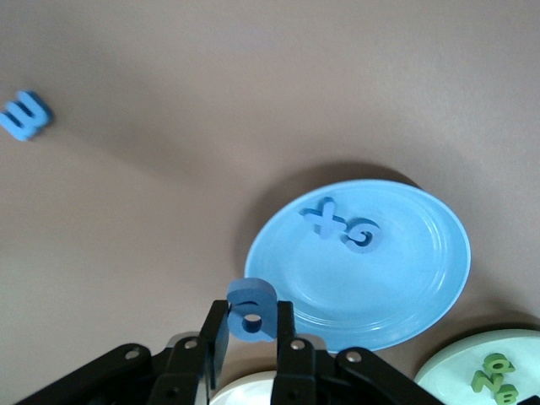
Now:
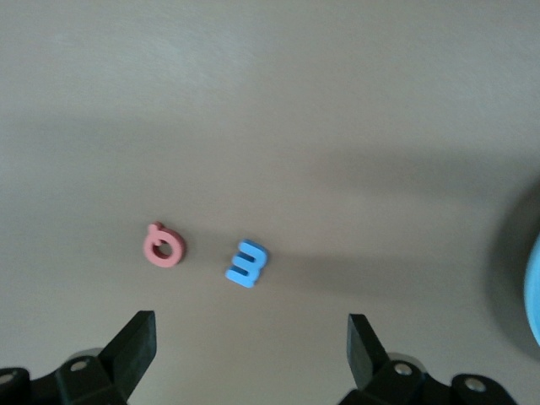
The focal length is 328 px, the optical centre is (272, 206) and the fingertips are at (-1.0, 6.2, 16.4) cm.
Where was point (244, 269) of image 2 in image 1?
[19, 120]
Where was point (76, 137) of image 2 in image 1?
out of view
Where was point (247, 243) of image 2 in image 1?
[29, 95]
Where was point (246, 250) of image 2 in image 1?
[26, 101]
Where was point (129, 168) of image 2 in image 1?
out of view
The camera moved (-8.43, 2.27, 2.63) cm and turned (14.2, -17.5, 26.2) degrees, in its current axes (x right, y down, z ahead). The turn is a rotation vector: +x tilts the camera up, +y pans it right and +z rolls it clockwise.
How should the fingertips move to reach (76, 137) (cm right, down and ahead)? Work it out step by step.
Match in image 1: out of view, so can't triangulate
Depth ≈ 25.9 cm
Right of the camera ≈ -15.7 cm
Down from the camera ≈ -5.4 cm
From the fingertips = (right, down, depth) − fingertips = (-15.7, -5.4, 25.9) − (-1.0, 6.2, 16.4) = (-14.7, -11.6, 9.5) cm
Is that point where the fingertips would close? no
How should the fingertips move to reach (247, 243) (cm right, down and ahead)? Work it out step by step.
Match in image 1: (29, 95)
Lens distortion: small
Without the rotation = (29, 95) rotated by (-14.2, 17.5, -26.2) degrees = (156, 265)
Shift in x = 156 − 247 = -91 px
Pixels from centre = 156 − 272 = -116 px
Depth = (focal length × move right − pixels from centre × move ahead) / shift = (328 × (-8.43) − (-116) × 2.63) / (-91) = (-2765.04 − (-305.08)) / (-91) = -2459.96 / (-91) = 27.0 cm
Right of the camera = (x − centre x) × depth / focal length = (247 − 272) × 27.0 / 328 = -2.1 cm
Down from the camera = (y − centre y) × depth / focal length = (243 − 206) × 27.0 / 328 = 3.0 cm
From the fingertips = (right, down, depth) − fingertips = (-2.1, 3.0, 27.0) − (-1.0, 6.2, 16.4) = (-1.1, -3.2, 10.6) cm
Is that point where the fingertips would close? no
